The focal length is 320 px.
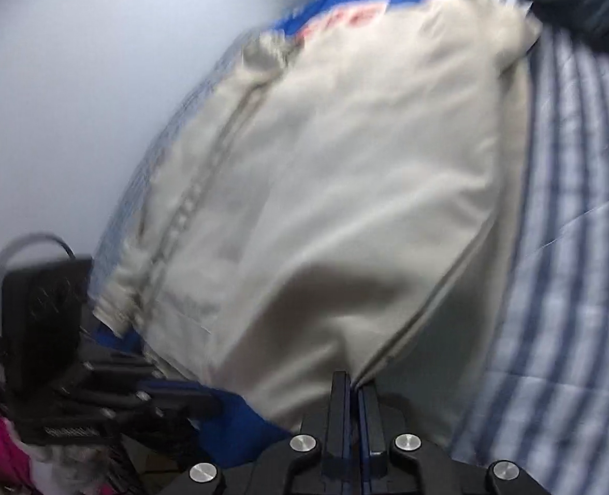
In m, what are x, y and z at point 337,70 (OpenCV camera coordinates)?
(0.030, -0.201, 0.319)

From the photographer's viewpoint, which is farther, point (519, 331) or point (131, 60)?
point (131, 60)

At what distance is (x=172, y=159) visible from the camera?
395 mm

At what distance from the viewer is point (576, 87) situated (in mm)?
172

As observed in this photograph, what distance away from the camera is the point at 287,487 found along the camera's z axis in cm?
5.7

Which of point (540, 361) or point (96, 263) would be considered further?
point (96, 263)

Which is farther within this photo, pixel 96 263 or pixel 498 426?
pixel 96 263

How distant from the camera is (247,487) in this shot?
0.056 m

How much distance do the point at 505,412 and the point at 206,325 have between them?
0.223 m

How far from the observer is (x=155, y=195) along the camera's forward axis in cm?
37.5

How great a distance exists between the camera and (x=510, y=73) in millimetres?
197

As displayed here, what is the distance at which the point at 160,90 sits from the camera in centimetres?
59.6

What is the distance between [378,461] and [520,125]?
0.746ft

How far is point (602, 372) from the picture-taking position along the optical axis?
0.095m

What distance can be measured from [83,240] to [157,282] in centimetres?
36.7

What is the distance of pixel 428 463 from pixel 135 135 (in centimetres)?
71.9

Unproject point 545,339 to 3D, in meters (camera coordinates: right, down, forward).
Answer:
(0.120, 0.043, 0.122)
